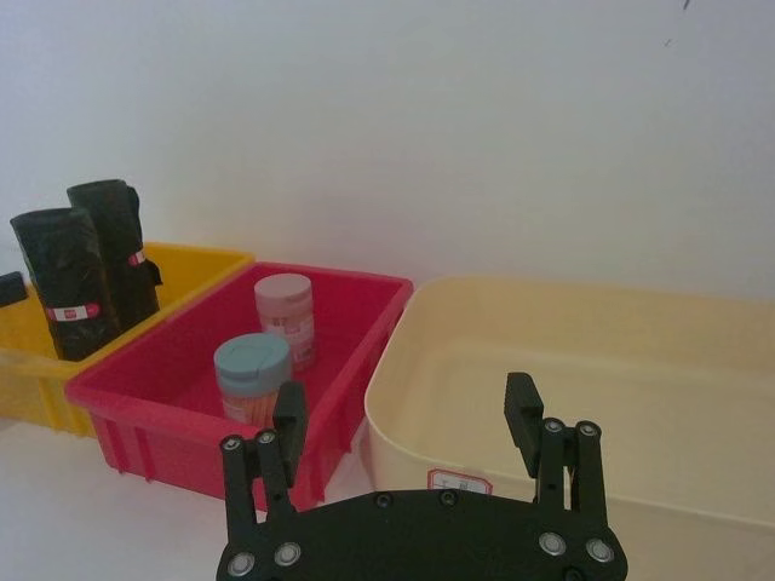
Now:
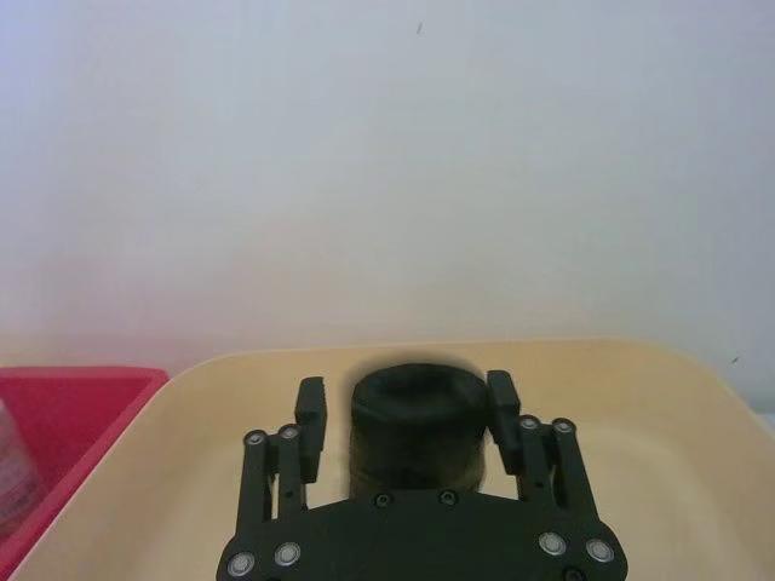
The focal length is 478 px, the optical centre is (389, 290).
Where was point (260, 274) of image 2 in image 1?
[482, 221]
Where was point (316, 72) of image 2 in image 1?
[577, 67]
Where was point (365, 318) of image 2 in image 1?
[559, 268]
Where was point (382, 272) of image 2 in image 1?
[585, 231]
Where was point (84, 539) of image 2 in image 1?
[394, 366]
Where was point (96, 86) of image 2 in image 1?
[400, 62]
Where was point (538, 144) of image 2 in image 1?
[747, 139]
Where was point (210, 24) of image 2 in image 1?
[504, 25]
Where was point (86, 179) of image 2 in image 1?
[367, 131]
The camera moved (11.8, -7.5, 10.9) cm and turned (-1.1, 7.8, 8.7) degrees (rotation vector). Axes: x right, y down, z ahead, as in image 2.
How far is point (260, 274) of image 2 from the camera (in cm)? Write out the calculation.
In image 1: (482, 221)
Lens distortion: small
Corrected for the turn = (482, 221) rotated by (1.1, -7.8, -8.7) degrees = (404, 205)
Shift in x = 404 − 260 = 144 px
Pixels from centre = 404 − 389 = 15 px
Depth = (focal length × move right − pixels from centre × move ahead) / shift = (478 × 11.8 − 15 × 10.9) / 144 = (5640.4 − 163.5) / 144 = 5476.9 / 144 = 38.0 cm
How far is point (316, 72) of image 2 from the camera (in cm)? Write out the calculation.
In image 1: (577, 67)
Lens distortion: small
Corrected for the turn = (577, 67) rotated by (1.1, -7.8, -8.7) degrees = (472, 44)
Shift in x = 472 − 316 = 156 px
Pixels from centre = 472 − 389 = 83 px
Depth = (focal length × move right − pixels from centre × move ahead) / shift = (478 × 11.8 − 83 × 10.9) / 156 = (5640.4 − 904.7) / 156 = 4735.7 / 156 = 30.4 cm
